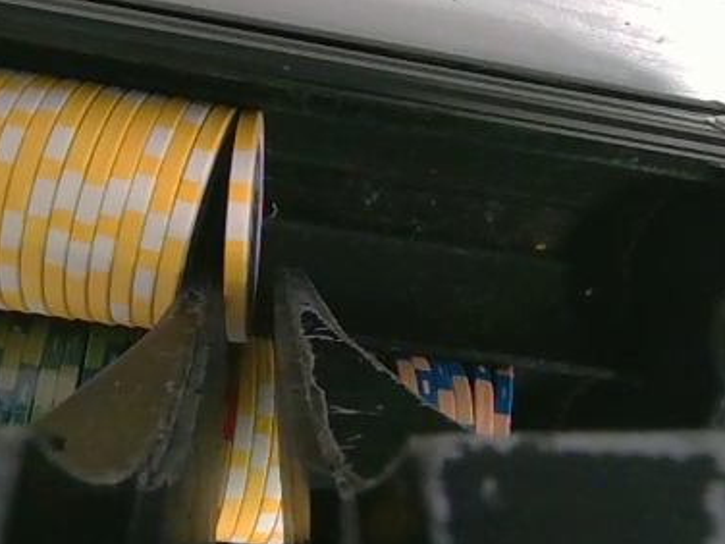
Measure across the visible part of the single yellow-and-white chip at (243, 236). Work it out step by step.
Physical size ~ 3.7 cm
Opposite edges: (238, 340), (249, 113)
Apparent size = sqrt((249 - 238)**2 + (340 - 113)**2) = 227 px
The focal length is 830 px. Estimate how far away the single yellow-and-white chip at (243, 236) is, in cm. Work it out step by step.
Distance = focal length * physical size / apparent size = 830 * 3.7 / 227 = 13.5 cm
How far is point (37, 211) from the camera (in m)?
0.12
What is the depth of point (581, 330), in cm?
16.7
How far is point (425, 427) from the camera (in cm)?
7.7
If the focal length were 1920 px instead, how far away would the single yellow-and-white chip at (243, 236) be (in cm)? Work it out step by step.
Distance = focal length * physical size / apparent size = 1920 * 3.7 / 227 = 31.3 cm
